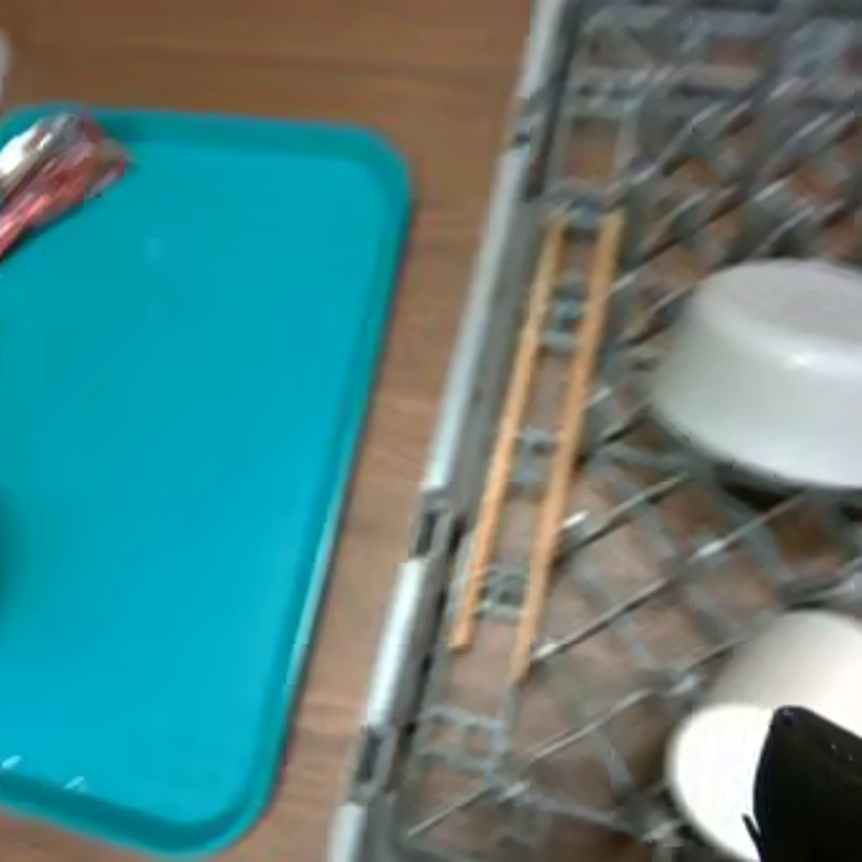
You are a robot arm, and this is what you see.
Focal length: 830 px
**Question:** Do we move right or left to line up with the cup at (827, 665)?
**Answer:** It's right for the cup at (827, 665).

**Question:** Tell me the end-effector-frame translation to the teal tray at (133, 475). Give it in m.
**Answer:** The hand-frame displacement from the fingertips to the teal tray at (133, 475) is 0.134 meters to the left, 0.140 meters down and 0.353 meters forward.

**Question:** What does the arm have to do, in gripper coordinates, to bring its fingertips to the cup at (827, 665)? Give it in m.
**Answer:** The fingertips will meet the cup at (827, 665) after a gripper-frame move of 0.171 meters to the right, 0.126 meters down and 0.170 meters forward.

